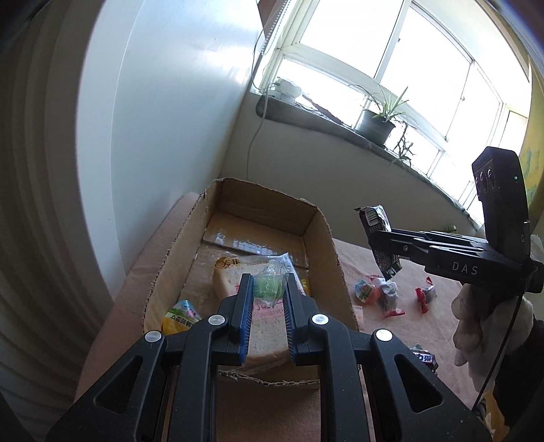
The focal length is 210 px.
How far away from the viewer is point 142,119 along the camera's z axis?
136 millimetres

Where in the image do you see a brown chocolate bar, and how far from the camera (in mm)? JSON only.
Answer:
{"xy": [373, 221], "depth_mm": 177}

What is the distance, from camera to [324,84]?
3.733 ft

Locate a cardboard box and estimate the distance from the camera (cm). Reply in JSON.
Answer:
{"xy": [326, 238], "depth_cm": 27.3}

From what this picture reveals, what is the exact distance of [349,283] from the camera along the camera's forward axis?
0.987 ft

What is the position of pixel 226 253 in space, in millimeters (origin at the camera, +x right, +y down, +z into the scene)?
(-53, 36, 261)

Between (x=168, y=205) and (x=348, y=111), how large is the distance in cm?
139.9

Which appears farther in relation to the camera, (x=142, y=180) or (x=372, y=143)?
(x=372, y=143)

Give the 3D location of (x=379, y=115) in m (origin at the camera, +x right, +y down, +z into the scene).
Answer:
(0.412, -0.405, 0.614)

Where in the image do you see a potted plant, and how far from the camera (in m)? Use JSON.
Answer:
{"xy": [377, 126], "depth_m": 0.650}

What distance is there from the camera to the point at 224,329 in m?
0.075

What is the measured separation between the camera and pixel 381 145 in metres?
0.697

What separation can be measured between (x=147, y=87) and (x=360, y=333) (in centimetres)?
20.9

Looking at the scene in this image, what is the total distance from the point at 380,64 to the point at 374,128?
948 mm

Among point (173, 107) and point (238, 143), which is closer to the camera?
point (173, 107)

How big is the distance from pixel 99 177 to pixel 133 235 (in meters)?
0.104

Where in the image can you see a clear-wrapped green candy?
(270,282)

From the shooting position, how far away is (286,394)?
143mm

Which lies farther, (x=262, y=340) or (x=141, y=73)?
(x=262, y=340)

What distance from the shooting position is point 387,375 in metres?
0.045

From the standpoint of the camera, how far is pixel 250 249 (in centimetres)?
28.0

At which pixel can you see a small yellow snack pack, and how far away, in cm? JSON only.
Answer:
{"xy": [180, 318], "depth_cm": 15.3}
